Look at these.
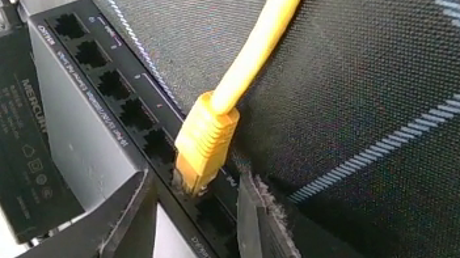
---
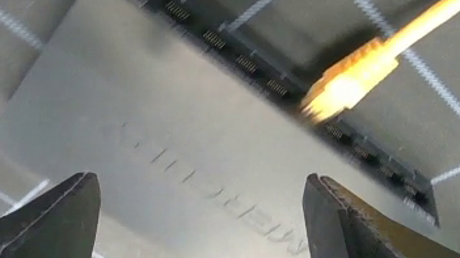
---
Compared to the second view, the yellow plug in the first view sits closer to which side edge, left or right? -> left
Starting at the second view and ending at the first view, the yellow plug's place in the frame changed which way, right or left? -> left
